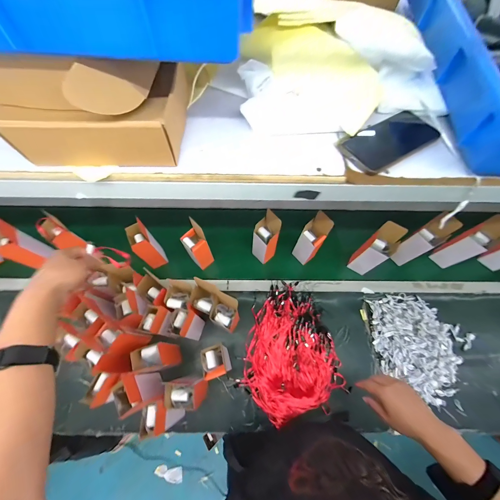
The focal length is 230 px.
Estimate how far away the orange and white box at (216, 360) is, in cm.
65.4
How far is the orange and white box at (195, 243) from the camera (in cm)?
76.5
